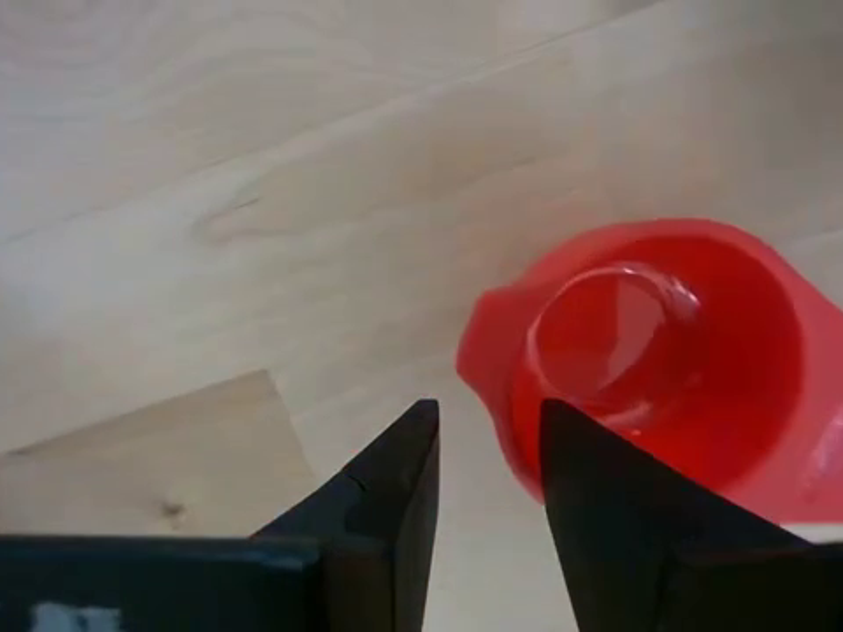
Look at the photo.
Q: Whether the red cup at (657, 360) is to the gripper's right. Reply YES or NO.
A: YES
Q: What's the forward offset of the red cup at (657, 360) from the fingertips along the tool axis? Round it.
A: Still 1 in.
